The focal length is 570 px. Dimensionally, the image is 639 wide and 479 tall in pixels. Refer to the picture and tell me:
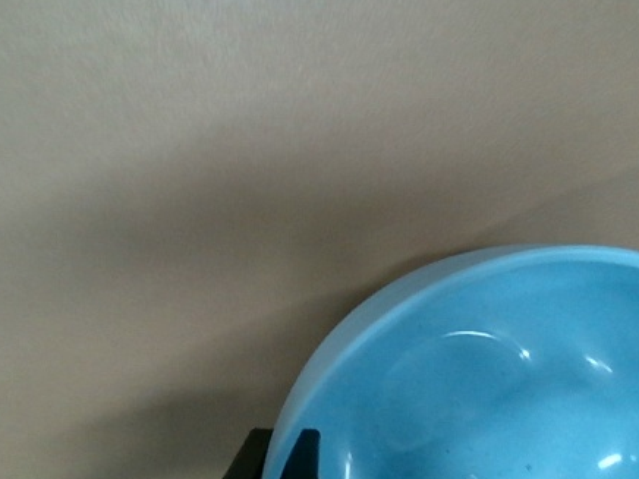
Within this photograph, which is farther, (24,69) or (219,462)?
(219,462)

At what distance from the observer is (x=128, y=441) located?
0.174 metres

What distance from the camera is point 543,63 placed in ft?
0.514

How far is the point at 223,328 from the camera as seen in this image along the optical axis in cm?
16.7

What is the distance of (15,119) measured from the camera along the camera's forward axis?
14.8 centimetres

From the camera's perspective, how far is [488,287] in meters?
0.165

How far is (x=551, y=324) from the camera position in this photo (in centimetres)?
17.2

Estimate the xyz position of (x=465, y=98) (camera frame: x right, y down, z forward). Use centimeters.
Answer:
(4.0, -3.9, 15.7)

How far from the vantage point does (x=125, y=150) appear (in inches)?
6.00

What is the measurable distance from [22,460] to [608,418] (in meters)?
0.184

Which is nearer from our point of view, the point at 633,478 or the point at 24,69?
the point at 24,69

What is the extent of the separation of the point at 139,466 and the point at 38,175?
94mm

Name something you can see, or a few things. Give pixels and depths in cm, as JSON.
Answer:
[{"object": "bowl", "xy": [544, 405], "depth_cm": 18.2}]

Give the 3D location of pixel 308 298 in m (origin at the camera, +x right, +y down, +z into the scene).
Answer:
(-0.003, 0.017, 0.167)

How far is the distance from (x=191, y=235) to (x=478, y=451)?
115 millimetres

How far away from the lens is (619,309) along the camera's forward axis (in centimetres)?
16.2

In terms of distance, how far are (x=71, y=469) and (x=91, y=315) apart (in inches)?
2.07
